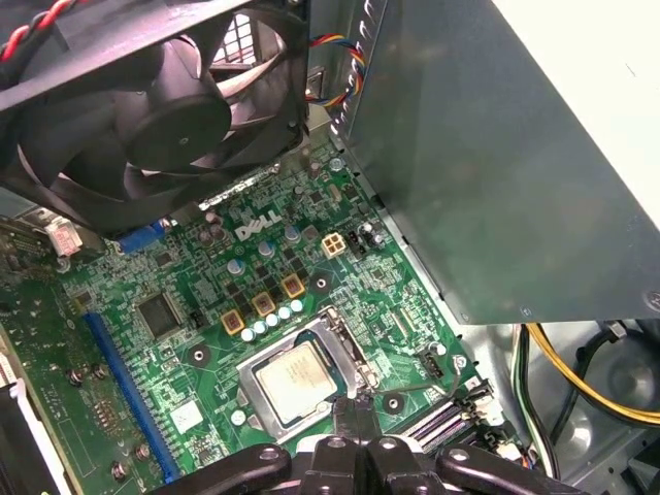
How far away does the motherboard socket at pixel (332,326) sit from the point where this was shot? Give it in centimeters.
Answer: It's 22.2 cm away.
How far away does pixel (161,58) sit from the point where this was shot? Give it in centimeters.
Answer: It's 11.8 cm away.
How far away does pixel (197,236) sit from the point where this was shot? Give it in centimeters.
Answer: It's 22.6 cm away.
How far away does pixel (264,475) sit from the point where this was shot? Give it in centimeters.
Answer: It's 9.3 cm away.
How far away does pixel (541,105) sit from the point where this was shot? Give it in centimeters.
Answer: It's 10.7 cm away.
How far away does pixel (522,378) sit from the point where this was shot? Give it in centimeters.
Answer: It's 21.9 cm away.
